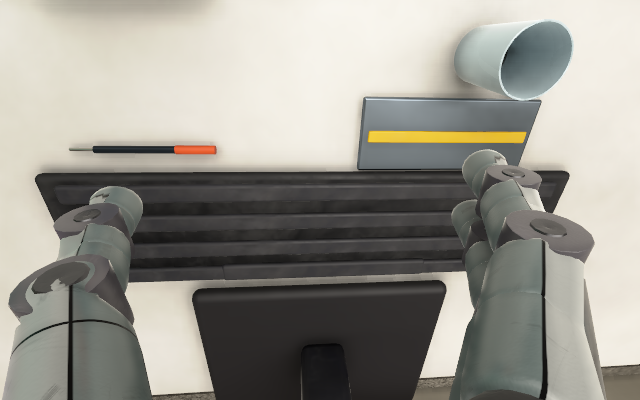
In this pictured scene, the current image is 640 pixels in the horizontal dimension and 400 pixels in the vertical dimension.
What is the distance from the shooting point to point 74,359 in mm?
54

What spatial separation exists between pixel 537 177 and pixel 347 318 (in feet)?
1.619

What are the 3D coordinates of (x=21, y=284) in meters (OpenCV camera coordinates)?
(-0.071, 0.020, 0.072)

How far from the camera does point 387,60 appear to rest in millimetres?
368

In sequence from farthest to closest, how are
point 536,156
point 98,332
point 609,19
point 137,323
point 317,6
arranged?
point 137,323, point 536,156, point 609,19, point 317,6, point 98,332

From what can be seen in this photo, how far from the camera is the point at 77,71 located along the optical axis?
1.139ft

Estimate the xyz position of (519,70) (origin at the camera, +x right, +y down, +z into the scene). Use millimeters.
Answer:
(227, -147, 345)

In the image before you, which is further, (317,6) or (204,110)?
(204,110)

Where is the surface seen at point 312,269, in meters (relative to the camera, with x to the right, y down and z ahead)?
(-0.012, 0.108, 0.474)

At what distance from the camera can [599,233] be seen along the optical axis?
530mm

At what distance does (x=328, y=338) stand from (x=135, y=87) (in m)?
0.497

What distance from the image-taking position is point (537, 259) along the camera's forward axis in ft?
0.199

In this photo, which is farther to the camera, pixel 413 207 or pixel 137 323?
pixel 137 323

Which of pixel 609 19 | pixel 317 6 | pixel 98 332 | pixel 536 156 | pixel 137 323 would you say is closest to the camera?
pixel 98 332

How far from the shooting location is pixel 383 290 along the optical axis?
20.46 inches

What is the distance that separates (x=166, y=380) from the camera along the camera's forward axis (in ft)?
2.071

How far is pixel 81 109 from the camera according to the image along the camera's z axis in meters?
0.367

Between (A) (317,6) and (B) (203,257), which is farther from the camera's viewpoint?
(B) (203,257)

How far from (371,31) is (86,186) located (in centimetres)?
39.8

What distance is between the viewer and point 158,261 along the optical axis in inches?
18.10

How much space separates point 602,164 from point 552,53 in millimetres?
269

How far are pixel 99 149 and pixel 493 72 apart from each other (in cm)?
45.9

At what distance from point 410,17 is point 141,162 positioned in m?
0.381
